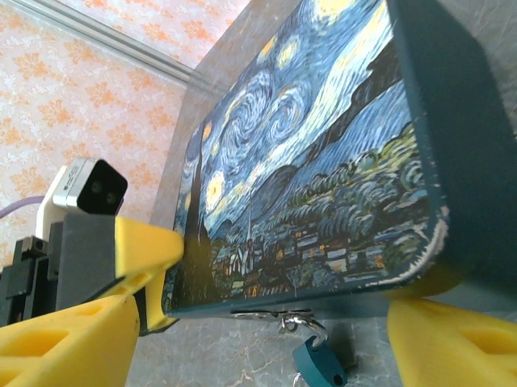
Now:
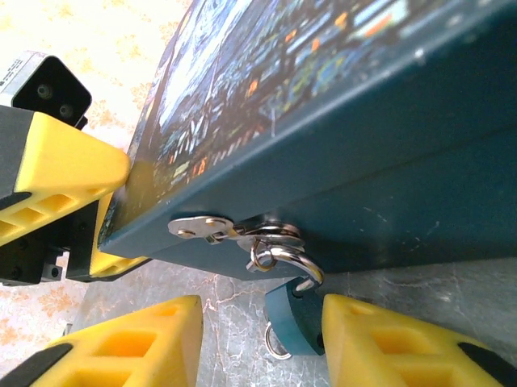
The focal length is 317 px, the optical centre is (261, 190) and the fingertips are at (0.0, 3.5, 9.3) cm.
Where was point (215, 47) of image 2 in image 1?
[246, 193]
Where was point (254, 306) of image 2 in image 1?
[286, 372]
